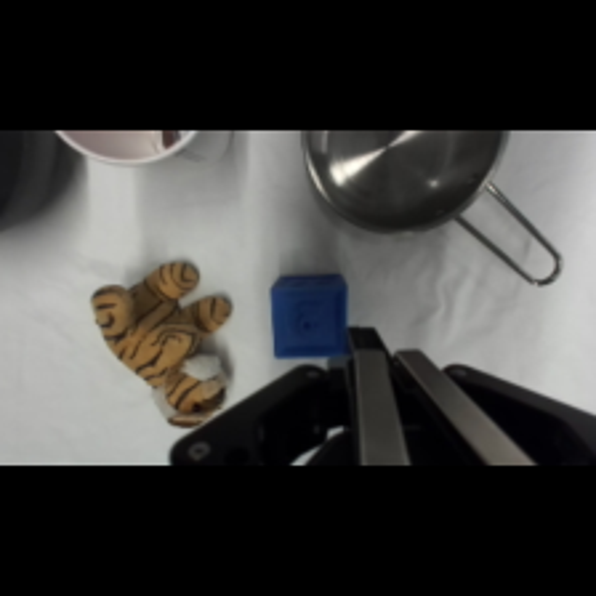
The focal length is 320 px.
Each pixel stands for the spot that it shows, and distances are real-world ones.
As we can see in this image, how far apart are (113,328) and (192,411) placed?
91mm

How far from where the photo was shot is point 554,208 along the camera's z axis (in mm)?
267

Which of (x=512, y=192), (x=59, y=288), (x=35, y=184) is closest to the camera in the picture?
(x=35, y=184)

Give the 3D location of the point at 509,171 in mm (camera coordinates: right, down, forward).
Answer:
(172, -107, 262)

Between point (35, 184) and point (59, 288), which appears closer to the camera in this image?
point (35, 184)

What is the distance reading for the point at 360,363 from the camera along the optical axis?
0.110 metres

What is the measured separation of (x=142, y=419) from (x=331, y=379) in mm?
288

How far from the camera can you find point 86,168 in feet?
0.903

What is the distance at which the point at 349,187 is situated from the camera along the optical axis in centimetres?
26.7

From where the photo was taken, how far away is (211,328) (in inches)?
11.12

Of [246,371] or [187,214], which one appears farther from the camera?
[246,371]

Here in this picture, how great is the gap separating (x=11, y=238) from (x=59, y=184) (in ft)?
0.228

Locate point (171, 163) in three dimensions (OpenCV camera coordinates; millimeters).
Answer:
(-108, -117, 272)

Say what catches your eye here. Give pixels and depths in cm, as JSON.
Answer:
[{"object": "empty steel handled bowl", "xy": [405, 176], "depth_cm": 26.4}, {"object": "small bright-blue cube", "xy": [309, 317], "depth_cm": 24.0}, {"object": "striped orange tiger toy", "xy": [160, 333], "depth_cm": 23.9}]

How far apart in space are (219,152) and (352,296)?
16.3cm

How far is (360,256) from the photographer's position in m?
0.283

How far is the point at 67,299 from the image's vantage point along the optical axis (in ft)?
0.992

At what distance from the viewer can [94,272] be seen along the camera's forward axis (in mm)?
295
